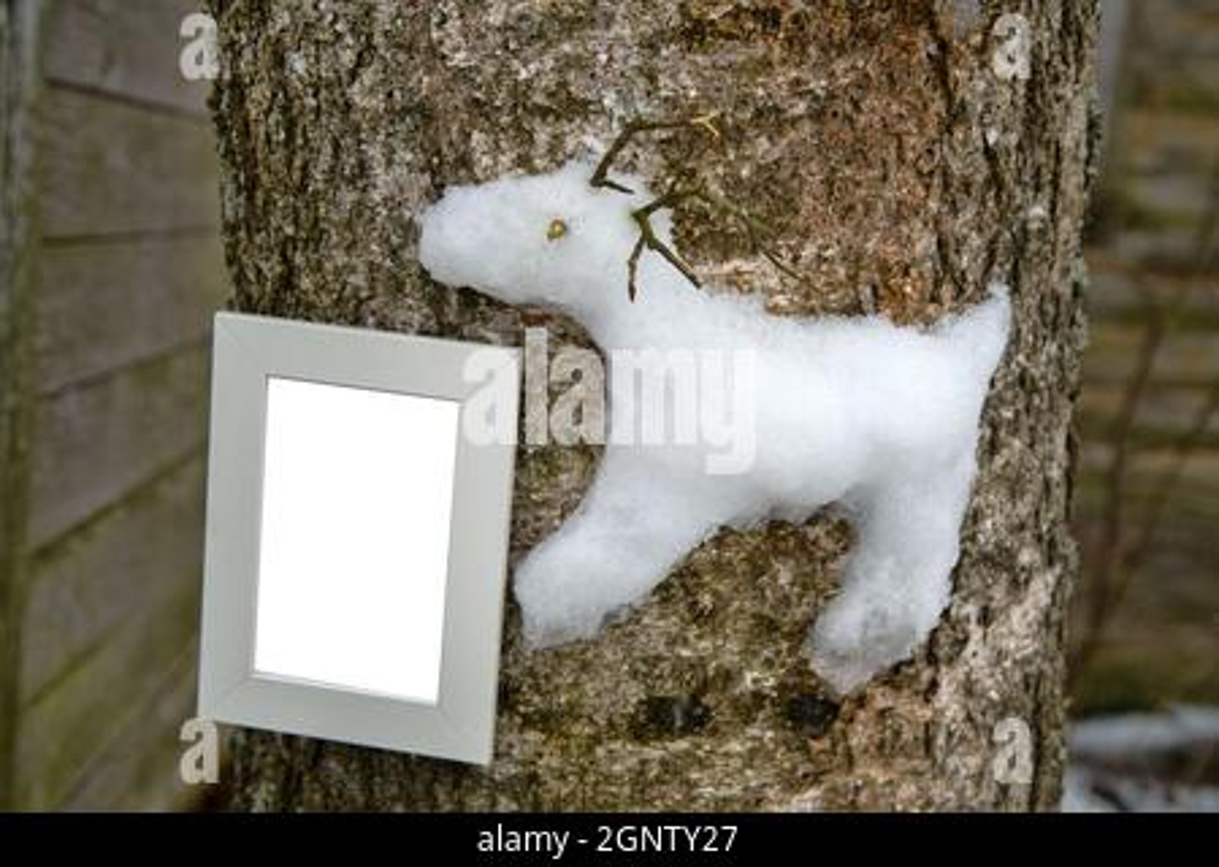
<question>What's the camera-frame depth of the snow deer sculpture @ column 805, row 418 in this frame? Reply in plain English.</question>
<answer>Roughly 97.4 cm from the viewpoint.</answer>
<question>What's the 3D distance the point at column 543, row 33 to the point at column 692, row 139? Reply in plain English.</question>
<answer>Looks like 8.4 cm.</answer>
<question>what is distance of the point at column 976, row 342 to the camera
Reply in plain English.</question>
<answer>About 101.2 cm.</answer>
